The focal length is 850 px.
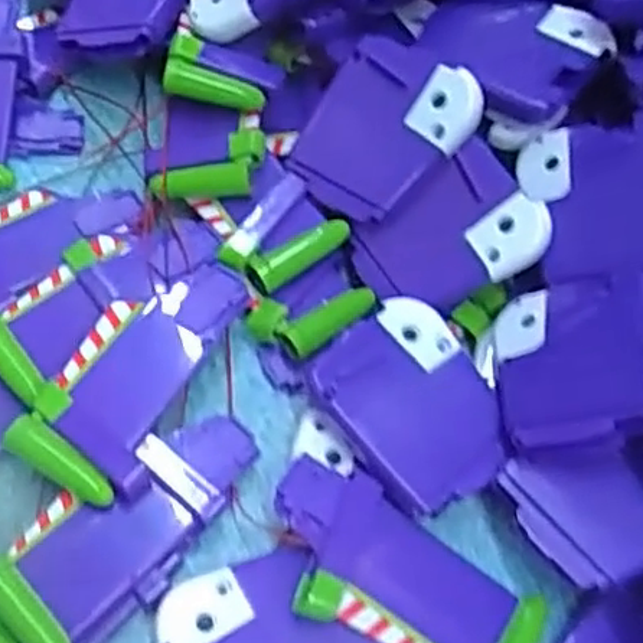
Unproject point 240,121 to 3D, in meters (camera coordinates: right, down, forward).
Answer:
(-0.031, -0.075, 0.317)

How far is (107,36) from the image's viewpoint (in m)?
0.322

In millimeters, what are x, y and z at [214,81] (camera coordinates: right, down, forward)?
(-40, -89, 313)

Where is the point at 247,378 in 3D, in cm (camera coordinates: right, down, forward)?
(-2.7, 2.0, 30.3)

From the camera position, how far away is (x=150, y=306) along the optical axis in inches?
11.29

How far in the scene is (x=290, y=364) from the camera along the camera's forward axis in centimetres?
30.0

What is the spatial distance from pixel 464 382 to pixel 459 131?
0.087m

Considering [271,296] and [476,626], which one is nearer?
[476,626]

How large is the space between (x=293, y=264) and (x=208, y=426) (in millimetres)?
64

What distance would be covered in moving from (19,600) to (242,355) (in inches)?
4.37

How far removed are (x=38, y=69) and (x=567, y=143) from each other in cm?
20.7

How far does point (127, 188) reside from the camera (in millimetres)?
327

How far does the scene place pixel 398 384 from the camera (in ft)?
0.905

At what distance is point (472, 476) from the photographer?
0.877 feet

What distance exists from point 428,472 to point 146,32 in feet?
0.633

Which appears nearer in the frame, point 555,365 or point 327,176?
point 555,365

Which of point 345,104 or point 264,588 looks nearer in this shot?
point 264,588

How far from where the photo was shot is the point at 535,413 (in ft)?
0.865

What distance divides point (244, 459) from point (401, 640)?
7.1 centimetres

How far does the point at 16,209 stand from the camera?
31.7 centimetres

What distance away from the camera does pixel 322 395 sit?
0.889 feet
